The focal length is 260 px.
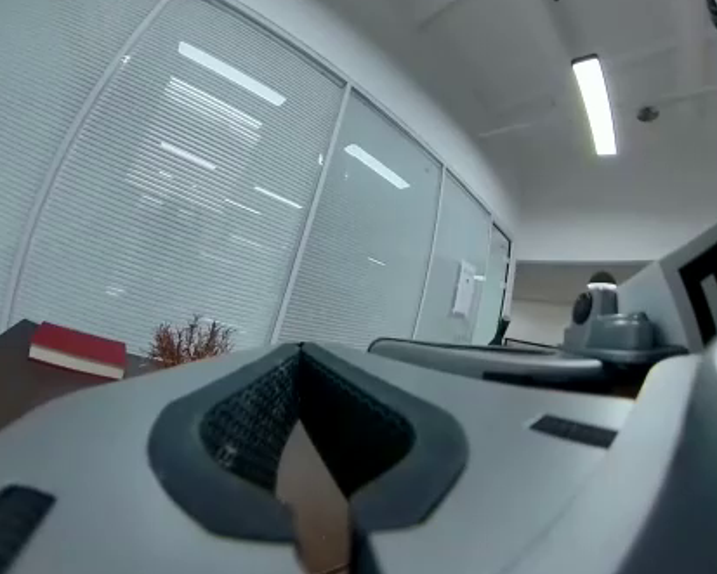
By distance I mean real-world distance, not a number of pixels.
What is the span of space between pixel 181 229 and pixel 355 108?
113.5cm

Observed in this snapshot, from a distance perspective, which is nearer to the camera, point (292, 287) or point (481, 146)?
point (292, 287)

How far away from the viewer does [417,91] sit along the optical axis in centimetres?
163.1

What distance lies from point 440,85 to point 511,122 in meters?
1.35

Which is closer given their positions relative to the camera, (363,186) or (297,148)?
(297,148)

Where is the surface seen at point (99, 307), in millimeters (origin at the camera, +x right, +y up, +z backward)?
(-882, -130, -663)

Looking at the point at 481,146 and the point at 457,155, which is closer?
the point at 457,155

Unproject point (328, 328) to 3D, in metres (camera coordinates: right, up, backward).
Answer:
(-0.147, -0.216, -1.370)

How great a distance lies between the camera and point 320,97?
110.5cm

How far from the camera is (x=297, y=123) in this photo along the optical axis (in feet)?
3.45

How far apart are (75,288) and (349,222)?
1.25m

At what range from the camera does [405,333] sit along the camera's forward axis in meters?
1.83

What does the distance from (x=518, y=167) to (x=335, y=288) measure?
11.694 ft

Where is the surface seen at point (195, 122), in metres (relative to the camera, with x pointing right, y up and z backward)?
(-0.620, 0.624, -0.745)

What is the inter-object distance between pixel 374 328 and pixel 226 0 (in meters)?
1.92

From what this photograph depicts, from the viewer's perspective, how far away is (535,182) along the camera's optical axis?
11.030 feet

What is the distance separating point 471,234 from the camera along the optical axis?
2.35m

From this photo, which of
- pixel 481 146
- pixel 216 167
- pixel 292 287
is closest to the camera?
pixel 216 167

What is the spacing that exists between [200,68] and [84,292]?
100.3cm

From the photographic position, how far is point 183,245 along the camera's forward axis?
831 mm

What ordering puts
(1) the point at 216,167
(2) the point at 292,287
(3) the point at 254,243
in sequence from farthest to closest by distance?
(2) the point at 292,287 > (3) the point at 254,243 > (1) the point at 216,167

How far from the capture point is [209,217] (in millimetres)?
876

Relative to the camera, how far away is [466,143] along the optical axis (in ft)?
7.18
